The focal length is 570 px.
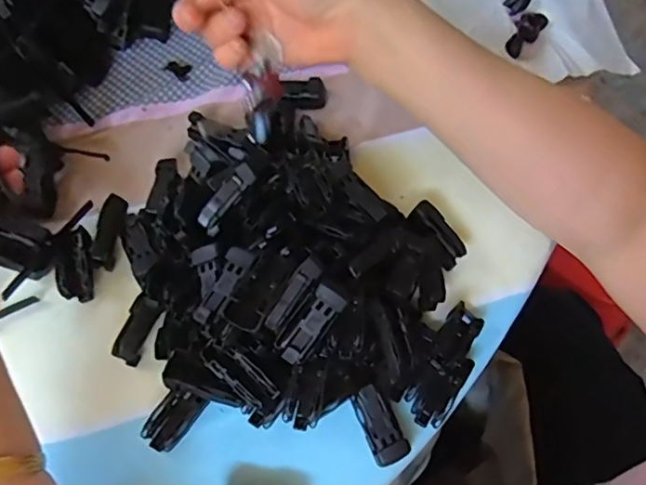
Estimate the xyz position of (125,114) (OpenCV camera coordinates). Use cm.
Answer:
(-14.3, -9.2, 43.3)

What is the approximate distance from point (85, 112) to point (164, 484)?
26.3 centimetres

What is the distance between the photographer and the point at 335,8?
30.9cm

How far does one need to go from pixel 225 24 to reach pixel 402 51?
9.9 centimetres

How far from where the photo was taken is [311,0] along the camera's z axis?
1.006ft

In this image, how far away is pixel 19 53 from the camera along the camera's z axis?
42.4cm

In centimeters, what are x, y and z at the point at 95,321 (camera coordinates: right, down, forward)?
(-13.8, 4.9, 35.4)

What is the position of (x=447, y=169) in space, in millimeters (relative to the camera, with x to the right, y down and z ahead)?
(87, -50, 391)

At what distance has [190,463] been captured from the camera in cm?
31.8

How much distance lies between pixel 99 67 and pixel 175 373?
0.846 ft

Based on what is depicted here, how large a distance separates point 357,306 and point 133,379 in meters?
0.14

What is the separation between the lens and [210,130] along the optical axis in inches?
16.15

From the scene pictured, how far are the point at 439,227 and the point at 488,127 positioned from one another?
2.71 inches

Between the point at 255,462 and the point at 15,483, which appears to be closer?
the point at 15,483

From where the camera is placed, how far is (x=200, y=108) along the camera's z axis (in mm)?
432

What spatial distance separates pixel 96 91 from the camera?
448mm

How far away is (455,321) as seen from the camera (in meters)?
0.34

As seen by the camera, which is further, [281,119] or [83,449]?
[281,119]

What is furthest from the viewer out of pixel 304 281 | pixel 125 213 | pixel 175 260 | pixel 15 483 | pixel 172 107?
pixel 172 107

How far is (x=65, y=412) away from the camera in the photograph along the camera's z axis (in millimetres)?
324

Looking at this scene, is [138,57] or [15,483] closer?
[15,483]

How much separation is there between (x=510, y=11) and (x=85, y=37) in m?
0.34

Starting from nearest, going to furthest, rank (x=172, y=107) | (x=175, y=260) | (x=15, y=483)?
(x=15, y=483) < (x=175, y=260) < (x=172, y=107)
